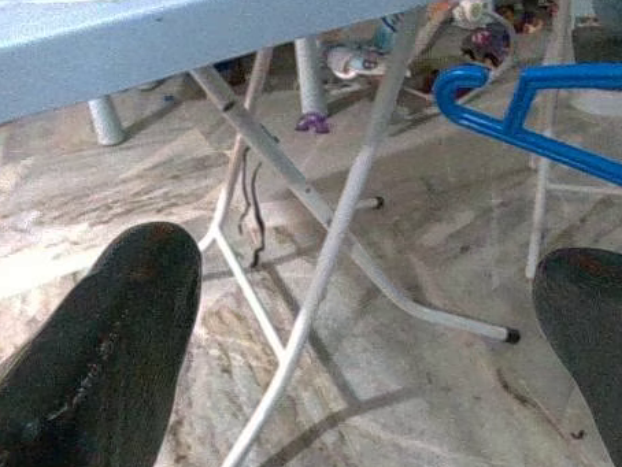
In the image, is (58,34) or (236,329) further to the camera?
(236,329)

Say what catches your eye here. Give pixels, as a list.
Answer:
- hanger [613,169]

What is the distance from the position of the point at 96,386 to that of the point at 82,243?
4.564 feet

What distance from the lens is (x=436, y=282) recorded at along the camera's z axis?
1.119 meters

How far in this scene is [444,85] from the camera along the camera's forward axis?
25.5 centimetres

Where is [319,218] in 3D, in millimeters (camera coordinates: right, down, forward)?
(13, -20, 739)

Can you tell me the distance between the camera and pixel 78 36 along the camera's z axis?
1.026 feet

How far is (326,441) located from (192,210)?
0.719 metres

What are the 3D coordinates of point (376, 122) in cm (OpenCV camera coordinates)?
(7.8, -13.1, 65.6)

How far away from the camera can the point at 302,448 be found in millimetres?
880

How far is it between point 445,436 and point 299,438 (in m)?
0.232

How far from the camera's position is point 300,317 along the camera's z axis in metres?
0.783

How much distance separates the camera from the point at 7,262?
1.358 m

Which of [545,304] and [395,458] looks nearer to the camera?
[545,304]

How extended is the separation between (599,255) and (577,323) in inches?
0.47

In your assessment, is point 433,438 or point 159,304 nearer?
point 159,304

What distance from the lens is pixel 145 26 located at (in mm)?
324

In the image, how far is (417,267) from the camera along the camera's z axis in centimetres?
116.1
